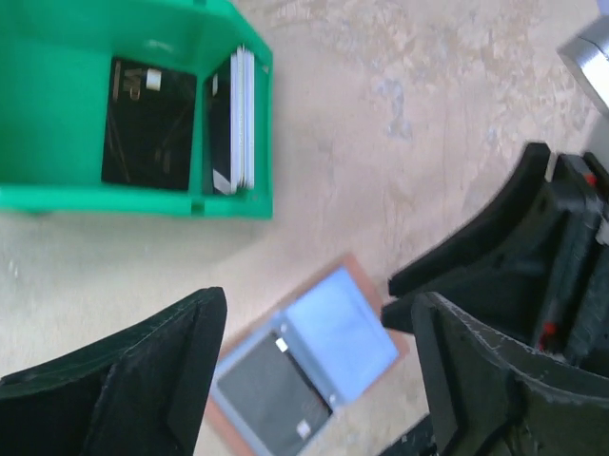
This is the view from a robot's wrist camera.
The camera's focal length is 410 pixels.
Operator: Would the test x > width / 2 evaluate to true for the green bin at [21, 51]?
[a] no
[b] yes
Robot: [a] no
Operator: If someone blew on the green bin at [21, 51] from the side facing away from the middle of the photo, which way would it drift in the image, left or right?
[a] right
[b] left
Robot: [a] right
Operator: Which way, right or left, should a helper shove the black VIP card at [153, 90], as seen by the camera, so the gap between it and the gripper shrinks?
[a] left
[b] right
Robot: [b] right
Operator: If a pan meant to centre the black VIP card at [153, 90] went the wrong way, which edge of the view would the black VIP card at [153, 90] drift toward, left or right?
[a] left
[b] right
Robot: [a] left
